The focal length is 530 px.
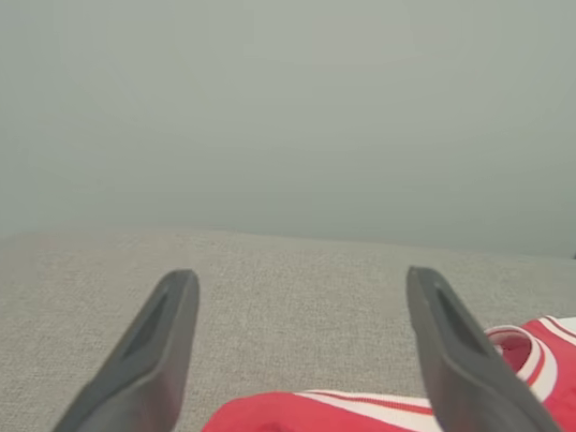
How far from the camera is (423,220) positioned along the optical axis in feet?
2.307

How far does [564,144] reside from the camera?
2.106 feet

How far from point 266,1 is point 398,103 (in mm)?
190

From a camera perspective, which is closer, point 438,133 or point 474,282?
point 474,282

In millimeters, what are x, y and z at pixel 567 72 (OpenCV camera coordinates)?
(324, -167, 603)

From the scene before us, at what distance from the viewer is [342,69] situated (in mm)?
622

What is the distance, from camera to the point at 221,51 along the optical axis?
2.046 feet

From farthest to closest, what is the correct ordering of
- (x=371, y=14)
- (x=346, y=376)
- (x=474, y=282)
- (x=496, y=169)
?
1. (x=496, y=169)
2. (x=371, y=14)
3. (x=474, y=282)
4. (x=346, y=376)

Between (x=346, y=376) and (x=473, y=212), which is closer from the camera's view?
(x=346, y=376)

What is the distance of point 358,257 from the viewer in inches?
16.19

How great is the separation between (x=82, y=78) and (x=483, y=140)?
0.492m

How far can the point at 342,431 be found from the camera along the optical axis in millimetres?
177

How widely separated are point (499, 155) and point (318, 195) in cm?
23.4

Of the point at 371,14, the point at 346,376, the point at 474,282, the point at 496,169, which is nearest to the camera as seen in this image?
the point at 346,376

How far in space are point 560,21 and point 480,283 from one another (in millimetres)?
369

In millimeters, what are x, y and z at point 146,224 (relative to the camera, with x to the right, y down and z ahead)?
(-195, 13, 737)

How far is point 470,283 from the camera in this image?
379mm

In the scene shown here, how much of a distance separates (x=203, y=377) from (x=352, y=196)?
447 mm

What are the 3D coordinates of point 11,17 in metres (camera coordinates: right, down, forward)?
(-0.315, -0.226, 0.623)

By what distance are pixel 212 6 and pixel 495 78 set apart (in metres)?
0.332

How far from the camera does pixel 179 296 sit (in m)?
0.094

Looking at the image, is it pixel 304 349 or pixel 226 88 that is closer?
pixel 304 349

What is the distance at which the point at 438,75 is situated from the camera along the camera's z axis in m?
0.616
